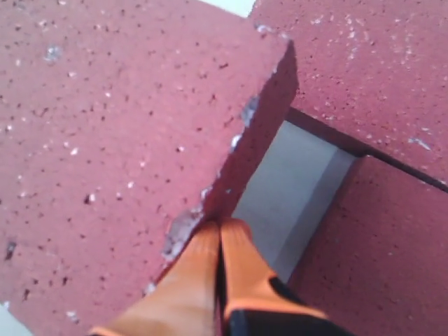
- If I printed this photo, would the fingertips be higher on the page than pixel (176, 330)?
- Yes.
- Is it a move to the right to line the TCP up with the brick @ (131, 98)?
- No.
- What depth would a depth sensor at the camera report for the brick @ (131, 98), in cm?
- Around 12 centimetres.
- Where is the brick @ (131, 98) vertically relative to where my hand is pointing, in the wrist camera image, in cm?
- Up by 5 centimetres.
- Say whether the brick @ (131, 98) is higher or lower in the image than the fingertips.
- Higher.
